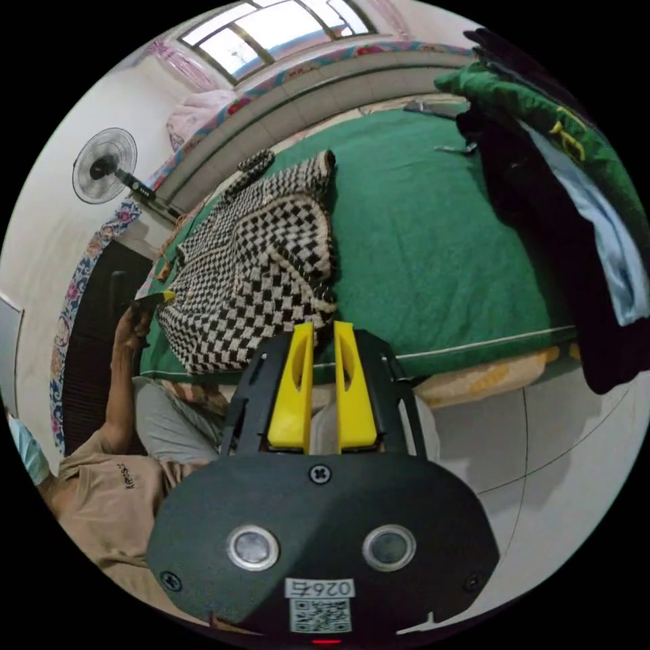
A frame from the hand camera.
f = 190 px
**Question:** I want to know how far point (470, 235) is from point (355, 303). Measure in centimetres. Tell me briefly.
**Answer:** Close to 17.7cm.

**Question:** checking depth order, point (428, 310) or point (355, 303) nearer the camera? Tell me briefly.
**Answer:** Point (428, 310) is nearer the lens.

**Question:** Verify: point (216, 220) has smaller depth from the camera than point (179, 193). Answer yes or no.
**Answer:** Yes

